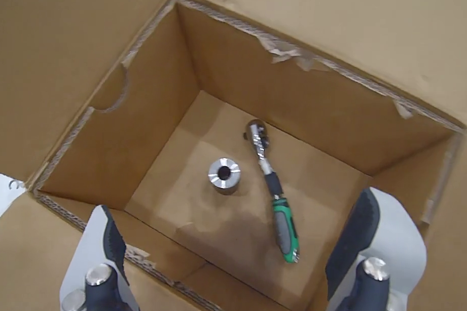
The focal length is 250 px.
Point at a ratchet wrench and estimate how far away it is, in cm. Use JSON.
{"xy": [275, 191], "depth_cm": 32.6}
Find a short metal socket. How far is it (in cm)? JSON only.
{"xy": [224, 176], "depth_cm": 31.9}
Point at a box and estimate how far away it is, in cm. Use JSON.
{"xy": [138, 130], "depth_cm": 29.1}
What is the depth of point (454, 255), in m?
0.163
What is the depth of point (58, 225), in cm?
18.5
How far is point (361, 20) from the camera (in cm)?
20.8
